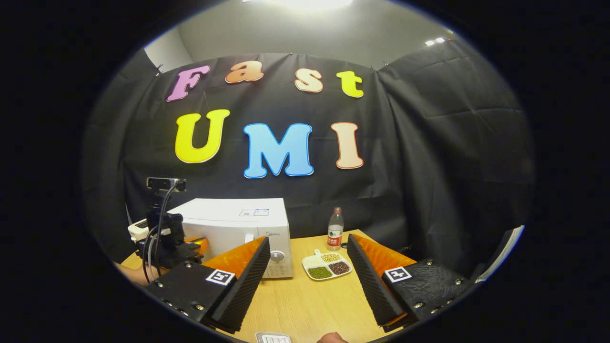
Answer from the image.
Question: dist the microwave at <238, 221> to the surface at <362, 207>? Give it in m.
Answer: 0.67 m

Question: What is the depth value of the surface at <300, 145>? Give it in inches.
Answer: 30 in

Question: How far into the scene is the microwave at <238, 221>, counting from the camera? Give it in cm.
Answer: 35 cm

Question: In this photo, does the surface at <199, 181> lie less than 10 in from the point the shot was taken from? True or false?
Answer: false

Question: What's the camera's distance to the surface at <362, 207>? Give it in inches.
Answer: 32 in

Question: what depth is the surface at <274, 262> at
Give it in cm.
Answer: 35 cm

